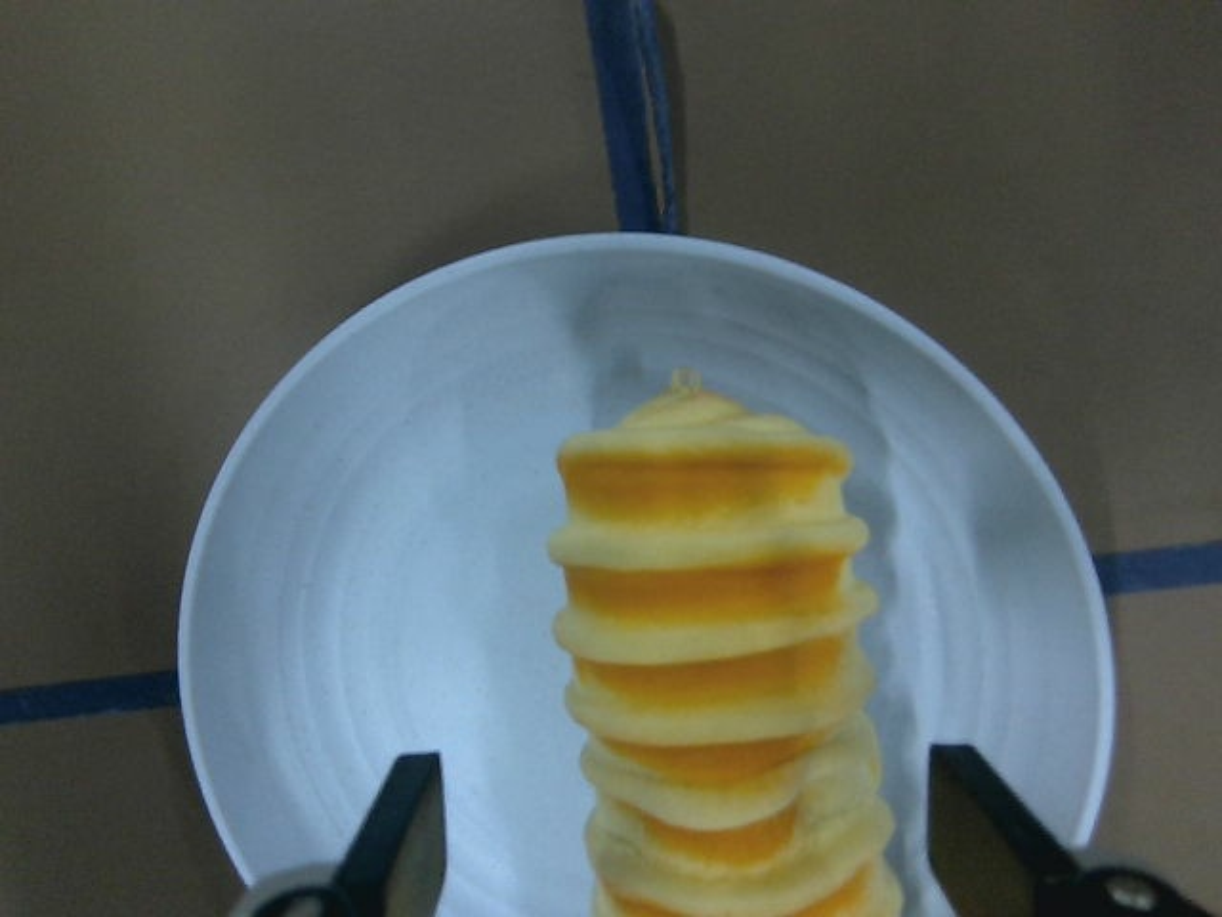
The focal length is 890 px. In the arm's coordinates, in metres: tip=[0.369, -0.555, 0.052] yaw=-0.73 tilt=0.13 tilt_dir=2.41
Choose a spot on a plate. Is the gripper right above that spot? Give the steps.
Plate: pixel (375, 593)
Going straight down, the gripper lands at: (682, 763)
Offset right in the image ~ -0.079 m
Offset up in the image ~ 0.019 m
Image right, in the arm's axes = (cos(yaw), sin(yaw)) = (cos(-0.73), sin(-0.73)) = (0.745, -0.667)
Image up, in the arm's axes = (-sin(yaw), cos(yaw)) = (0.667, 0.745)
Move = offset right * image right + offset up * image up = -0.079 * (0.745, -0.667) + 0.019 * (0.667, 0.745) = (-0.046, 0.067) m
Target = tip + move = (0.369, -0.555) + (-0.046, 0.067) = (0.323, -0.488) m
Distance to move = sqrt((-0.046)**2 + 0.067**2) = 0.081 m
Lined up (within 0.02 m)? 0.081 >= 0.02, so no
